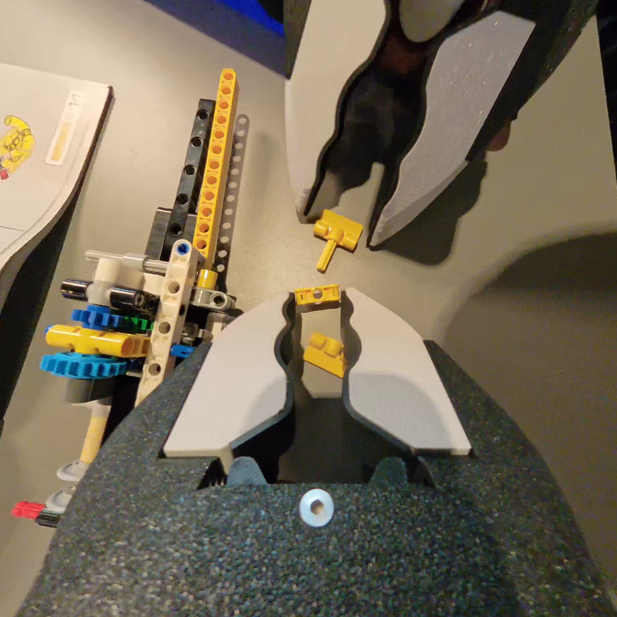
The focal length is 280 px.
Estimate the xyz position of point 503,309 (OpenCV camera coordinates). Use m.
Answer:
(0.107, 0.000, 0.152)

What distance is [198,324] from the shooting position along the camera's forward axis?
0.468 ft

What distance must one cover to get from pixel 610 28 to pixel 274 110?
0.227 meters

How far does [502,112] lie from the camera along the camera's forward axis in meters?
0.103

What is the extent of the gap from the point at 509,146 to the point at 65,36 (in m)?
0.272

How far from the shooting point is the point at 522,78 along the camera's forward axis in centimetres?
9.7

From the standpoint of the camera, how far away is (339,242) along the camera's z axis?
153 millimetres

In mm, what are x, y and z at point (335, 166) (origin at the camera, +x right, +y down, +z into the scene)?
(16, -82, 166)

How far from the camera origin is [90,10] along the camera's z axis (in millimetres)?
181

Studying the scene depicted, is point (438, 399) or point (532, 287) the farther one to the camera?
point (532, 287)

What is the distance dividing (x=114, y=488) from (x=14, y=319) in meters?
0.150

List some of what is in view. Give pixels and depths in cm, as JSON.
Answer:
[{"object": "open instruction booklet", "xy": [24, 180], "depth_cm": 16.0}, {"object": "grey tabletop", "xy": [439, 268], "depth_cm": 15.6}]

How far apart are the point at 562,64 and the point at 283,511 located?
0.279m

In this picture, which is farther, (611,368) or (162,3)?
(162,3)

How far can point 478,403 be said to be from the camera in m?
0.071

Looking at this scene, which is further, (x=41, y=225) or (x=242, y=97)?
(x=242, y=97)

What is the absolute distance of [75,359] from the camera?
0.090 meters

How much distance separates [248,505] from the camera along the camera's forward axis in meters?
0.050
